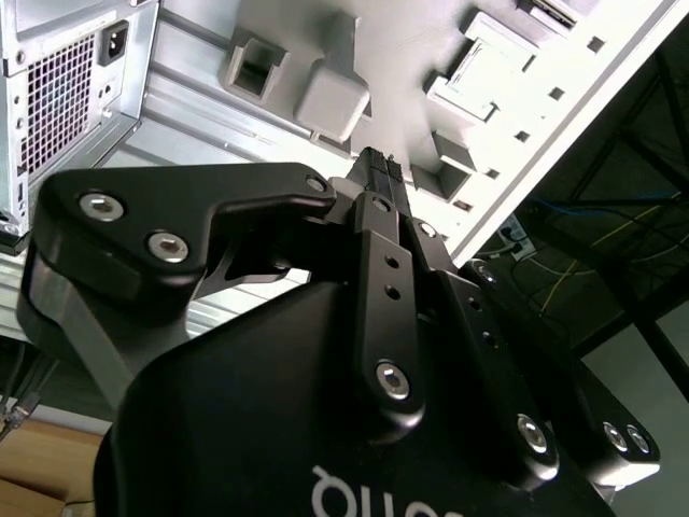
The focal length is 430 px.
the spot at pixel x=228, y=193 further from lens than the spot at pixel x=188, y=33
Answer yes or no. No.
Does the spot at pixel x=678, y=227 fall at a range of less than 290 cm from the camera? Answer yes or no. Yes.
Q: distance between the spot at pixel x=160, y=129 and the spot at pixel x=228, y=193? Roughly is fine. Reply in plain English. The spot at pixel x=228, y=193 lies at a distance from the spot at pixel x=160, y=129 of about 30 cm.
Say which is nearer to the lens: the spot at pixel x=562, y=22 or the spot at pixel x=99, y=264. Reply in plain English. Measured from the camera, the closer of the spot at pixel x=562, y=22 and the spot at pixel x=99, y=264 is the spot at pixel x=99, y=264.
Tell me the distance from the viewpoint to the spot at pixel x=160, y=129. Roughly is fine. Reply in plain English. In this image, the depth of the spot at pixel x=160, y=129 is roughly 36 cm.
Tell me the distance from the camera to the spot at pixel x=470, y=343. Roughly is fine. Reply in plain English. From the viewpoint of this photo, the spot at pixel x=470, y=343 is 9 cm away.
